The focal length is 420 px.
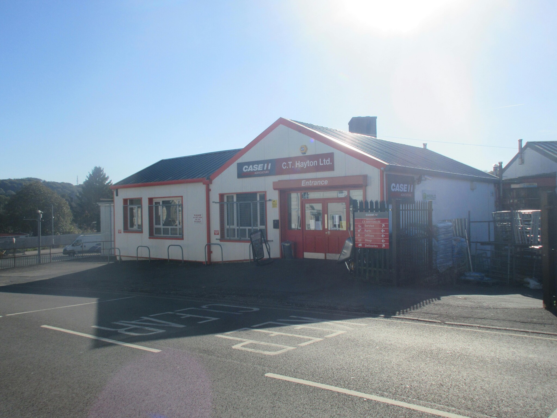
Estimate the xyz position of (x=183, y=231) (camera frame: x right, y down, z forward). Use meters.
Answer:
(-3.98, 0.93, 17.73)

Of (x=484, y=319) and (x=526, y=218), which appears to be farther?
(x=526, y=218)

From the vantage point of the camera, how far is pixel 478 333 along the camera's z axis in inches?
250

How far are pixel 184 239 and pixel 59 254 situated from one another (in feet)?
71.3

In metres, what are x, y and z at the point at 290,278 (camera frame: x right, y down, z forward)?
(0.34, 1.98, 12.06)

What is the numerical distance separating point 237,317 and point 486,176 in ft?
53.0

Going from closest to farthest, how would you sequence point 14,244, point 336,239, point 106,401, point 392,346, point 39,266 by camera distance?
point 106,401
point 392,346
point 336,239
point 39,266
point 14,244

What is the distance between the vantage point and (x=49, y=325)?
7.61m

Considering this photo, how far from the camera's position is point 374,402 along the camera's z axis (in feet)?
12.8

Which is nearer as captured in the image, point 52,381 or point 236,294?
point 52,381

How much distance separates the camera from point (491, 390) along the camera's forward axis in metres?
4.10

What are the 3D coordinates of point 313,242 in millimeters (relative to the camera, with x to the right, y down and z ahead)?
(1178, 1132, 14328)

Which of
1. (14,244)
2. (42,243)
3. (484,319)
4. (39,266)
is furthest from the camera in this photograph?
(42,243)

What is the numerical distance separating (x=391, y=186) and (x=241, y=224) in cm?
619

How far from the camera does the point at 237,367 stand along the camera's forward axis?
5000mm

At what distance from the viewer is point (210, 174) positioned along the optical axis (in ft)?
57.4

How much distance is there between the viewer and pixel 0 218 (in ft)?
231

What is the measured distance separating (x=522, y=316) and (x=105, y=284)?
11409mm

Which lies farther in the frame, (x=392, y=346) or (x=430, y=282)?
(x=430, y=282)

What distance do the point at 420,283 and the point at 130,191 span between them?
14.6 metres

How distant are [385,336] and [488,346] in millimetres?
1361

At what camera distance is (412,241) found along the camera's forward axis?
10.8 meters

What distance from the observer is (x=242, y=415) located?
3.77 meters
